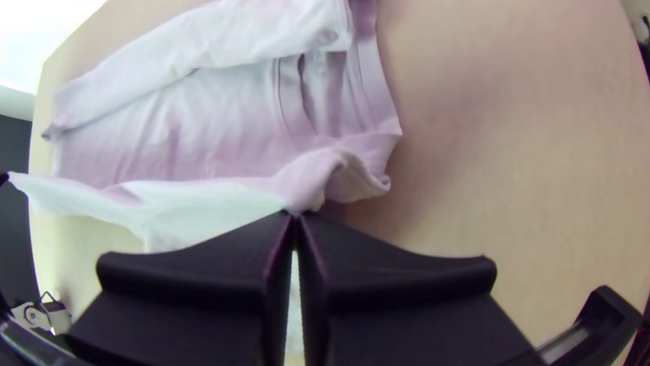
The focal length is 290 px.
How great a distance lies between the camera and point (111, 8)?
1.104ft

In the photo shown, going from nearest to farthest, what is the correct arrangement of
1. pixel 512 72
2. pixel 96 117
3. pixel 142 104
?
pixel 512 72
pixel 142 104
pixel 96 117

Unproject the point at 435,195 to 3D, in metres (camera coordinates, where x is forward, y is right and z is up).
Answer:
(0.194, 0.079, -0.011)

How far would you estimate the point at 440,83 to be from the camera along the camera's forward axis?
0.628 ft

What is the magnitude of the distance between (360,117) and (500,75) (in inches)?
4.62

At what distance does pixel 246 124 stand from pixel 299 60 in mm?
72

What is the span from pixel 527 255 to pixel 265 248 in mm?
204

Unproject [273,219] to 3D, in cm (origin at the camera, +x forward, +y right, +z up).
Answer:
(9.2, -1.7, -1.2)

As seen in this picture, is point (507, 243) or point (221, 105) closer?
point (507, 243)

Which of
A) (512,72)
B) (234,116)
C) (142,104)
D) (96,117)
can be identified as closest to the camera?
(512,72)

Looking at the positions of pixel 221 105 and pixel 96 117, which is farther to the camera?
pixel 96 117

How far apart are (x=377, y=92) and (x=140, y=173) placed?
10.59 inches

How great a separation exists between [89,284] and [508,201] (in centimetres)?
57.0

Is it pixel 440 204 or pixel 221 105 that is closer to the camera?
pixel 440 204

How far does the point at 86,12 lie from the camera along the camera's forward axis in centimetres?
36.2

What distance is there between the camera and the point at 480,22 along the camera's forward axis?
17.8 centimetres

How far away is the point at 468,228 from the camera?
0.187 m

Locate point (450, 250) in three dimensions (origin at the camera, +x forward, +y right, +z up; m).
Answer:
(0.190, 0.092, -0.051)

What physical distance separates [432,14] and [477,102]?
0.081 meters

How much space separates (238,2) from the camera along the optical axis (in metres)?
0.207

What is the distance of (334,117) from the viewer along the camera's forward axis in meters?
0.213

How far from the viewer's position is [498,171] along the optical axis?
18.0 cm

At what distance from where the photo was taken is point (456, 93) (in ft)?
0.616
